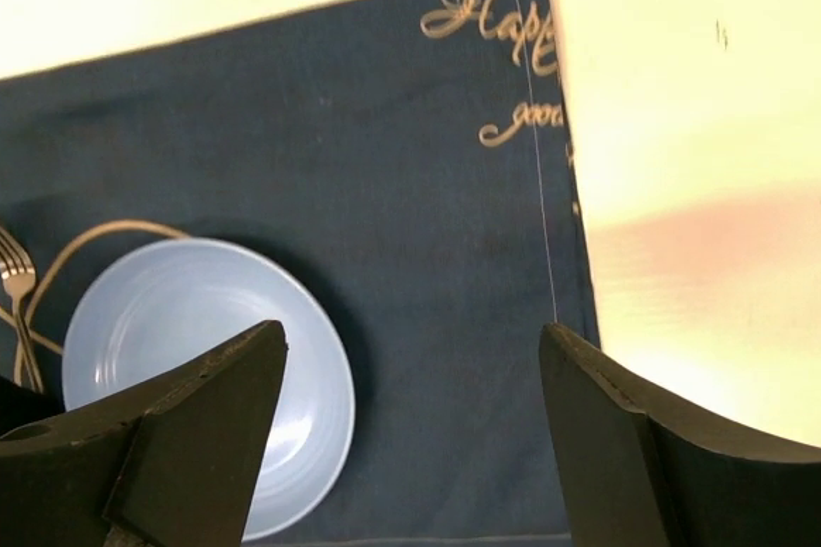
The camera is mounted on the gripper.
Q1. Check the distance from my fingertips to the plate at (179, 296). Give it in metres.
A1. Approximately 0.267 m.

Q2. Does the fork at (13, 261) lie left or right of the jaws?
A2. Left!

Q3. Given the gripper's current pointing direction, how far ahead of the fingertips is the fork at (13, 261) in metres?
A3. Close to 0.163 m.

